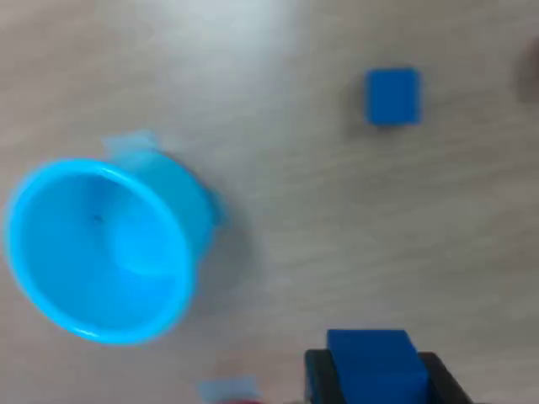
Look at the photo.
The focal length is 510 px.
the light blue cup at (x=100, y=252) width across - 10.2 cm
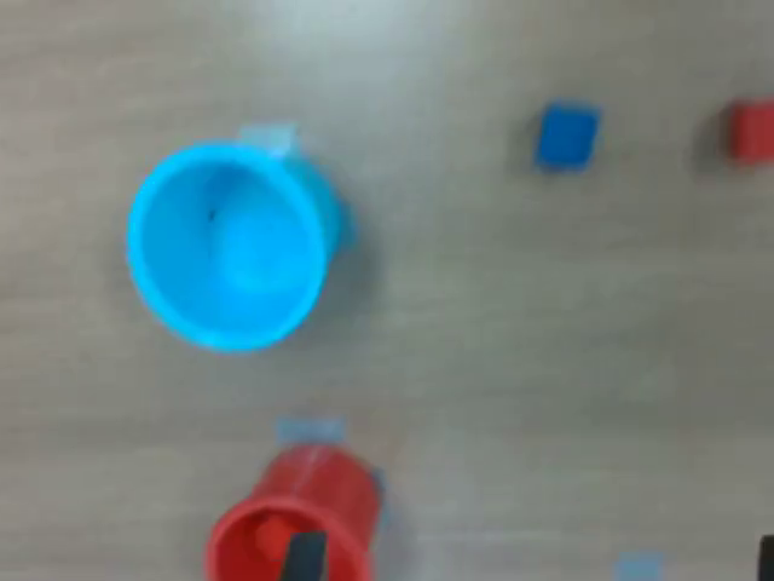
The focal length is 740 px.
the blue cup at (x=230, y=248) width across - 10.0 cm
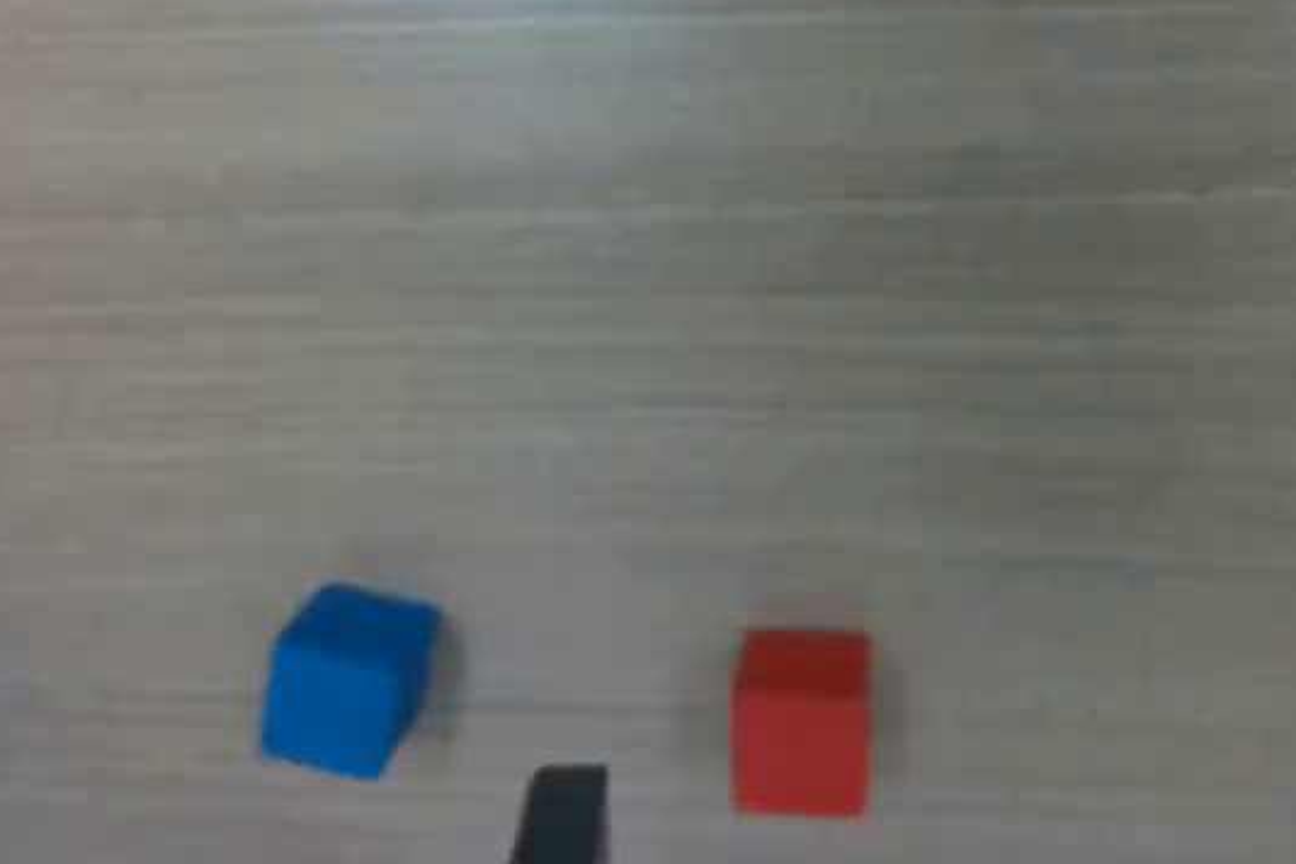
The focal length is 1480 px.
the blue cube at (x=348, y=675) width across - 3.3 cm
